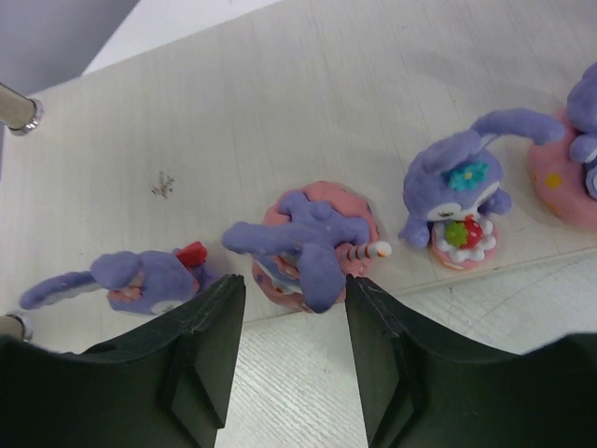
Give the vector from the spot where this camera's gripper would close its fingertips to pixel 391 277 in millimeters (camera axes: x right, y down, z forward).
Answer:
(48, 7, 26)

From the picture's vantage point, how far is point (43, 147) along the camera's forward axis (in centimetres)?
25.8

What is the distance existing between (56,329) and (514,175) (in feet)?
0.864

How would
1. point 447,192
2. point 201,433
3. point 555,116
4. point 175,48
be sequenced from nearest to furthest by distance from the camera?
point 201,433 < point 447,192 < point 555,116 < point 175,48

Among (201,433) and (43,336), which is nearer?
(201,433)

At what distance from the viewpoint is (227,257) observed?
0.657ft

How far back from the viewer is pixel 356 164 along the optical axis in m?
0.197

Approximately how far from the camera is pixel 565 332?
20.7cm

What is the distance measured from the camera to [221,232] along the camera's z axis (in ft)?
0.674

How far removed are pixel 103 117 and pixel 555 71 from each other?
0.274 metres

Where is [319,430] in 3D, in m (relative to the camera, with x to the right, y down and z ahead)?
(0.014, 0.128, 0.224)

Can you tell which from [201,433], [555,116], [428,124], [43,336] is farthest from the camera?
[43,336]

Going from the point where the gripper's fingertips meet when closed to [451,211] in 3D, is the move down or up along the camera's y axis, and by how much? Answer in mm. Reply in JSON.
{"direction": "up", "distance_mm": 23}

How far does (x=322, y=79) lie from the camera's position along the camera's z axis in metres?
0.216

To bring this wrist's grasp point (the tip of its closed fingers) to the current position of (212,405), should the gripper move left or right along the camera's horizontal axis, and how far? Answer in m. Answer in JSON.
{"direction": "left", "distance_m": 0.020}

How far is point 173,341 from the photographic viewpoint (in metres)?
0.078

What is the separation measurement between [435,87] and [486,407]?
187 millimetres

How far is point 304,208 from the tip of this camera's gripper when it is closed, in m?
0.032

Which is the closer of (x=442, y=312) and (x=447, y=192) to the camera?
(x=447, y=192)

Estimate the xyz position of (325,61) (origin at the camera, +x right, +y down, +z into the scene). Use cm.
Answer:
(1.7, -9.7, 21.9)

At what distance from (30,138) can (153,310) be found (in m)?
0.198

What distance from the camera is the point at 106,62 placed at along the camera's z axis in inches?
14.09

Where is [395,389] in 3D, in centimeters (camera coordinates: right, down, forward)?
(2.0, 3.4, 7.5)

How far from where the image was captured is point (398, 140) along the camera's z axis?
0.638 ft

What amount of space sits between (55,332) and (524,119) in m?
0.252

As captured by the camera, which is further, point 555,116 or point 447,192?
point 555,116

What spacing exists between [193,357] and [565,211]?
15.7cm
